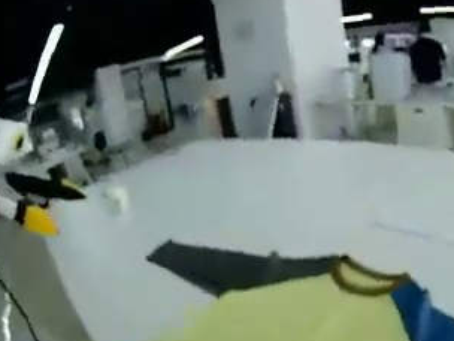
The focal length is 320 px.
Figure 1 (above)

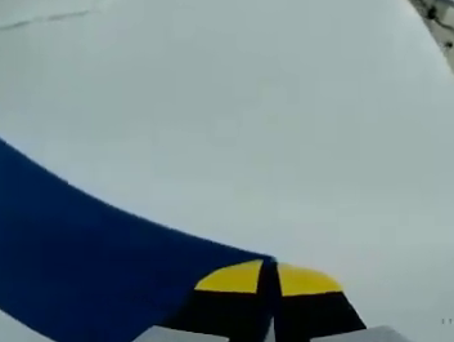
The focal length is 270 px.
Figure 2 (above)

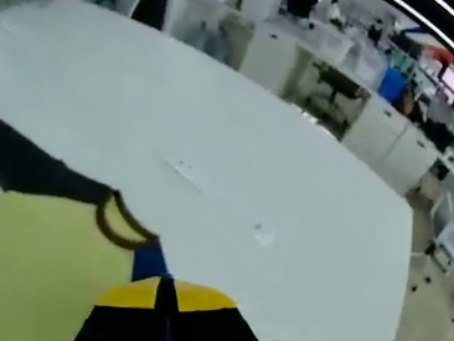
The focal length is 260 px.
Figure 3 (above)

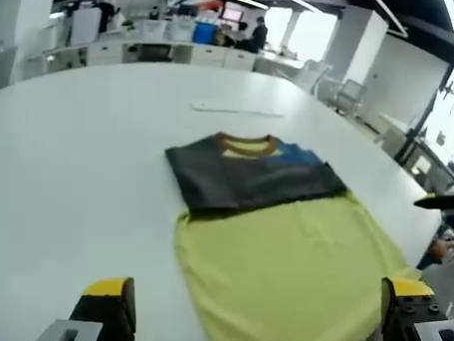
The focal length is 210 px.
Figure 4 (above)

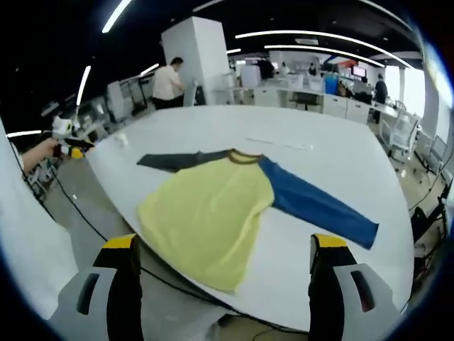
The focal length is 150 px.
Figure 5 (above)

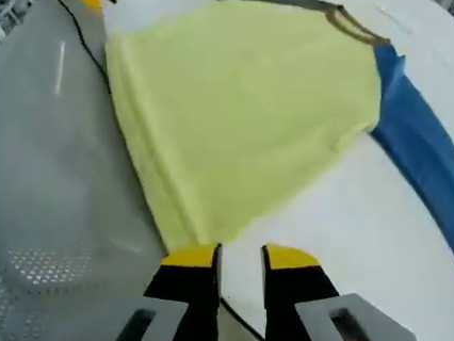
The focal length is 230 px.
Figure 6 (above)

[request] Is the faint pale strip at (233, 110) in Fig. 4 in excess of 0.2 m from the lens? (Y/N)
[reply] Y
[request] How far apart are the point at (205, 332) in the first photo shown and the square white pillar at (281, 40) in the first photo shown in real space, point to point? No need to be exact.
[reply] ~3.0 m
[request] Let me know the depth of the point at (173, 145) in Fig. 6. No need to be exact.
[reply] ~0.2 m
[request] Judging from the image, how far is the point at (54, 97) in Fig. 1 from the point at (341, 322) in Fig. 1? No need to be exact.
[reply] ~6.4 m
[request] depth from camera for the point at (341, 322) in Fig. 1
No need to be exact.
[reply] ~0.4 m
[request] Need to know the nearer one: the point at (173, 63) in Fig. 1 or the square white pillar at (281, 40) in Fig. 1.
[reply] The square white pillar at (281, 40) in Fig. 1
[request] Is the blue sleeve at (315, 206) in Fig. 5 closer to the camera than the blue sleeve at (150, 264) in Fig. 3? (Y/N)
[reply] Y
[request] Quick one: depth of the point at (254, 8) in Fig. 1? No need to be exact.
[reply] ~3.1 m
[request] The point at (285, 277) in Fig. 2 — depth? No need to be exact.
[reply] ~0.1 m
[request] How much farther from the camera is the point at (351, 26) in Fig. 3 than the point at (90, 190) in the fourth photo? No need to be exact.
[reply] 4.9 m
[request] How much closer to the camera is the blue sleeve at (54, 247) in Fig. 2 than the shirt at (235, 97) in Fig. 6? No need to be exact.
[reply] 0.1 m
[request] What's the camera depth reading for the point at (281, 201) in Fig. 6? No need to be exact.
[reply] ~0.2 m
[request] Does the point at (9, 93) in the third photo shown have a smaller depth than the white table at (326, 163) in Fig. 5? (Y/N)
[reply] N
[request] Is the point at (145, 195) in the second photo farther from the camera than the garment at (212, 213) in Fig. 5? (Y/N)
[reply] N
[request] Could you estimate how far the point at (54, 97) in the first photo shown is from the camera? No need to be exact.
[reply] ~5.4 m
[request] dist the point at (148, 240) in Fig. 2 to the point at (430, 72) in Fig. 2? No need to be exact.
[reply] ~0.3 m
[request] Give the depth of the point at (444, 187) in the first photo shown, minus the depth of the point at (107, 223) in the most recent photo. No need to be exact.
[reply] 0.5 m
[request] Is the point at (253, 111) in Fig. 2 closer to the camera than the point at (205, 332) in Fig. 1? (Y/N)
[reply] Y
